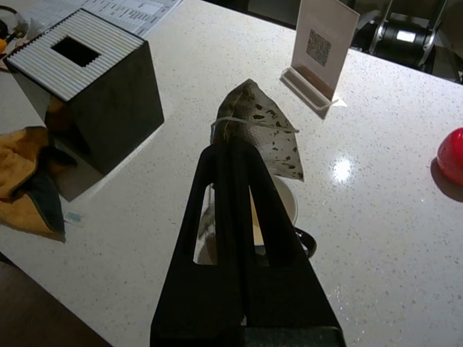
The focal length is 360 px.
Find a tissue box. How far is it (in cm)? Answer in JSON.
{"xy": [82, 67], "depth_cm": 43.7}
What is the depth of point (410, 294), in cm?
40.2
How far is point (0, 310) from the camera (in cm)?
129.7
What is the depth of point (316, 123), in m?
0.549
